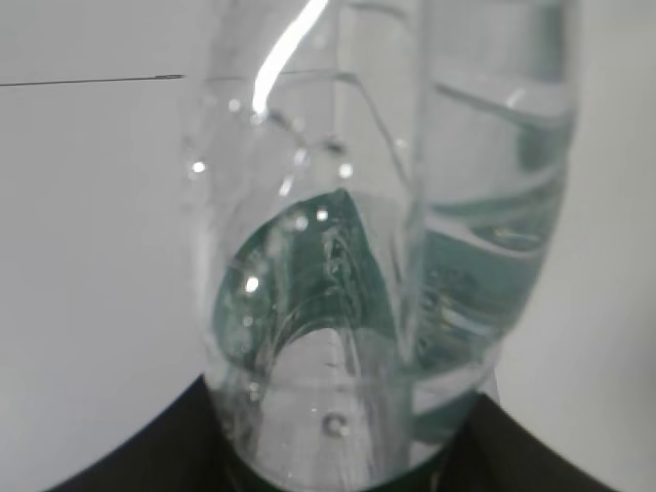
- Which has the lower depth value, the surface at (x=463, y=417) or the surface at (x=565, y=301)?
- the surface at (x=463, y=417)
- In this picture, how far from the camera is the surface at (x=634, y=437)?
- about 0.224 m
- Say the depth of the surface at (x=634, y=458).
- about 0.223 m
